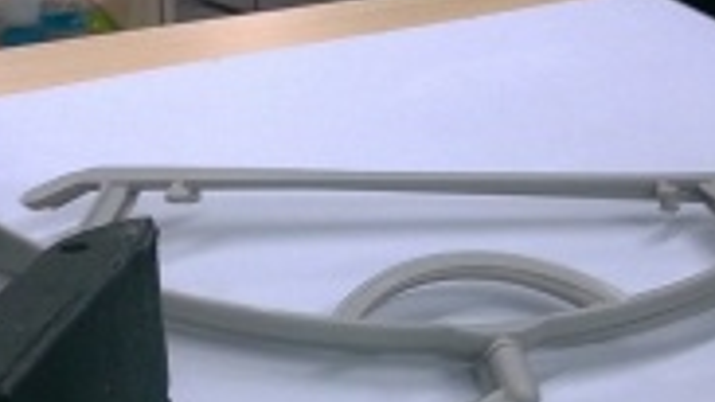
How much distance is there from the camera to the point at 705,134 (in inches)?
19.89

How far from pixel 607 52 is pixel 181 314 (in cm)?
39.1

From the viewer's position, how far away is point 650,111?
52.3 centimetres

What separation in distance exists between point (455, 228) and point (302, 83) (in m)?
0.152

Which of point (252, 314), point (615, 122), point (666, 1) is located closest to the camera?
point (252, 314)

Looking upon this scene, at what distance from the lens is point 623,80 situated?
21.98 inches

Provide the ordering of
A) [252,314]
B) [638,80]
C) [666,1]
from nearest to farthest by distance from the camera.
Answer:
[252,314] < [638,80] < [666,1]

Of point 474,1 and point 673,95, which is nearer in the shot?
point 673,95

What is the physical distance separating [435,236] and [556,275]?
0.213 feet

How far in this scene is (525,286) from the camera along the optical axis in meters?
0.355

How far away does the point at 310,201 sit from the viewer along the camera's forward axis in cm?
40.7

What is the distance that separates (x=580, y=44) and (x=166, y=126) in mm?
305

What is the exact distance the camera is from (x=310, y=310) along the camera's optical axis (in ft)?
1.130

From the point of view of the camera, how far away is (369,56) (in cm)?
54.2

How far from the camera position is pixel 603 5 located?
667 millimetres

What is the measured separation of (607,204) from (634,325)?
10.5 centimetres

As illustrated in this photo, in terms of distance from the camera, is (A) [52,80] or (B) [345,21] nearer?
(A) [52,80]

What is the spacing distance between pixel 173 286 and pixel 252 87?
0.176 meters

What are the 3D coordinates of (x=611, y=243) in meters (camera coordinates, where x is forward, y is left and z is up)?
(0.403, -0.123, -0.021)

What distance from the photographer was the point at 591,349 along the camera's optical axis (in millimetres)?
342

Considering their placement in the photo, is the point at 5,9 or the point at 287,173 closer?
the point at 287,173

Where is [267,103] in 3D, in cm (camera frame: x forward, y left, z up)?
(48.1, 5.0, 5.5)

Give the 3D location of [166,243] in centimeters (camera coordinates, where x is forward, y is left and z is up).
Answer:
(36.9, 8.2, -1.8)
